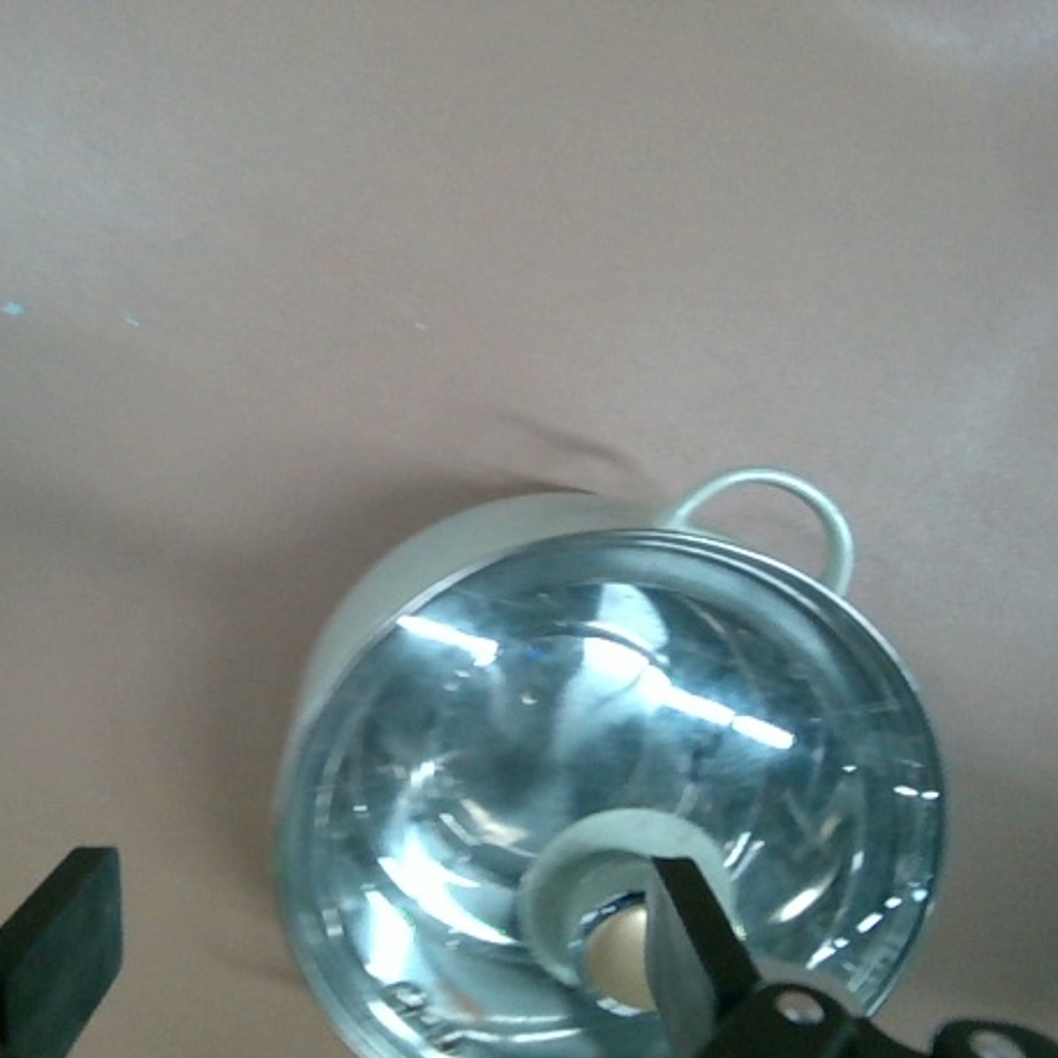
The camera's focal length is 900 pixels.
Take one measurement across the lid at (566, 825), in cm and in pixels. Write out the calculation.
Real size ~ 24.1 cm
Edge pixels: (289, 929), (915, 696)
Size in pixels = sqrt((915 - 289)**2 + (929 - 696)**2) = 668 px
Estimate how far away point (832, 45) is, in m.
0.408
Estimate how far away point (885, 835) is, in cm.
34.5
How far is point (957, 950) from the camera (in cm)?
48.8
